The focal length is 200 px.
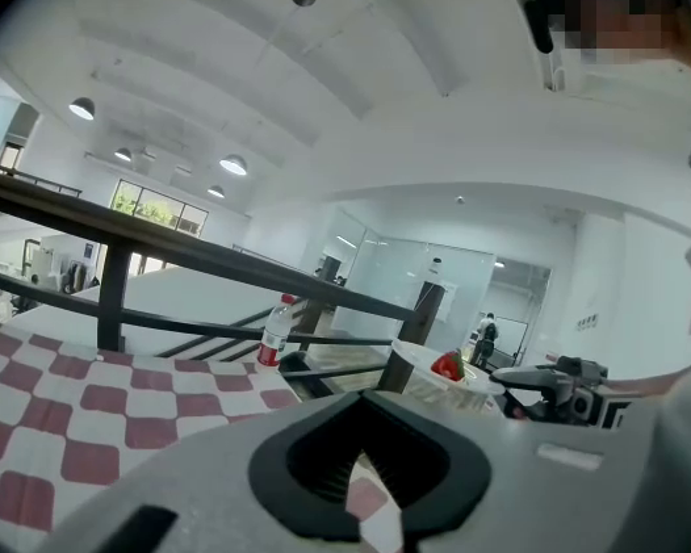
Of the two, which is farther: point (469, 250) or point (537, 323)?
point (469, 250)

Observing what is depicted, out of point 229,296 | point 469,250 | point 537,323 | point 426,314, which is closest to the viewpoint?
point 426,314

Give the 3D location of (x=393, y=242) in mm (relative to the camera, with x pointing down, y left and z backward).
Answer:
(-825, -1130, -4651)

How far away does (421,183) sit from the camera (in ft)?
6.18

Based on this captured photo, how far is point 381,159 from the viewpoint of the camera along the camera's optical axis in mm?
2399

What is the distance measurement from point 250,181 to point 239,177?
326mm

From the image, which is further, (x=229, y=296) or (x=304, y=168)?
(x=304, y=168)

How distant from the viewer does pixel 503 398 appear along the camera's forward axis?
193 mm

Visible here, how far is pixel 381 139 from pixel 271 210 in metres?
3.54

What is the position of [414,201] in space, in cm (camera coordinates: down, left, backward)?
(-164.1, -146.5, -408.2)

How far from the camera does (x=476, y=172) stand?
149.4 centimetres

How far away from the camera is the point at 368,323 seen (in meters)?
4.29

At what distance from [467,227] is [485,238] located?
0.42 m

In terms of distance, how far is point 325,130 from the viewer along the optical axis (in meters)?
3.65

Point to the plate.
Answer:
[435, 376]

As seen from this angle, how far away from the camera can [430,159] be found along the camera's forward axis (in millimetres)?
1882

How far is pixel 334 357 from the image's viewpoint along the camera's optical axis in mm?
2932

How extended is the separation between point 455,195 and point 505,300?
13.621 feet
